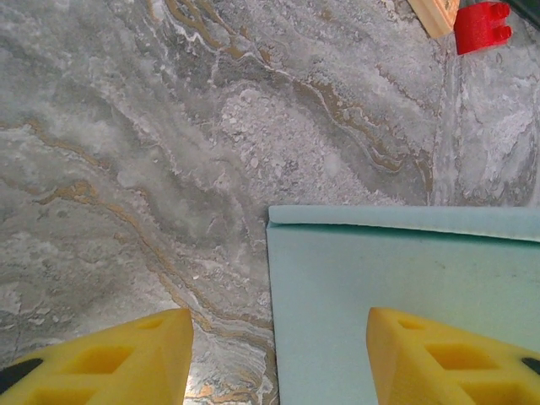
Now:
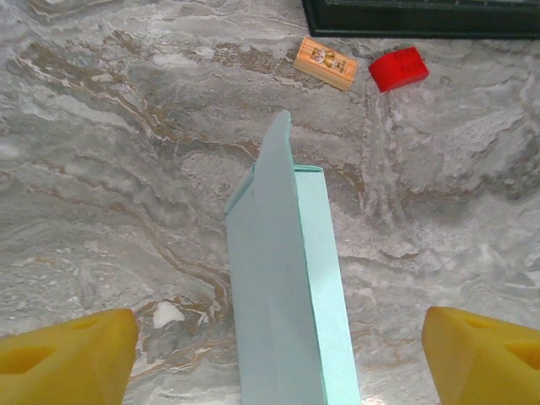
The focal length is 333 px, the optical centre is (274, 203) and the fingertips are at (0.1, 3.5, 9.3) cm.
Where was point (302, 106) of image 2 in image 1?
[391, 45]
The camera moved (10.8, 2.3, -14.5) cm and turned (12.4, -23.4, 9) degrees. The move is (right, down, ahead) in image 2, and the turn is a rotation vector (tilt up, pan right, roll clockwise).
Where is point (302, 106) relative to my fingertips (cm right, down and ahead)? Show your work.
Same point in image 1: (391, 45)
Lens distortion: small
Corrected for the turn = (391, 45) rotated by (-12.4, 23.4, -9) degrees = (531, 70)
Shift in x = 531 - 302 = 229 px
Pixels from centre = 531 - 274 = 257 px
Depth = (focal length * move right - pixels from centre * move ahead) / shift = (333 * 10.8 - 257 * (-14.5)) / 229 = (3596.4 - (-3726.5)) / 229 = 7322.9 / 229 = 32.0 cm
Right of the camera = (x - centre x) * depth / focal length = (302 - 274) * 32.0 / 333 = 2.7 cm
Down from the camera = (y - centre y) * depth / focal length = (106 - 203) * 32.0 / 333 = -9.3 cm
From the fingertips = (right, down, depth) - fingertips = (2.7, -9.3, 32.0) - (0.1, 3.5, 9.3) = (2.6, -12.8, 22.7) cm
Between the fingers? no
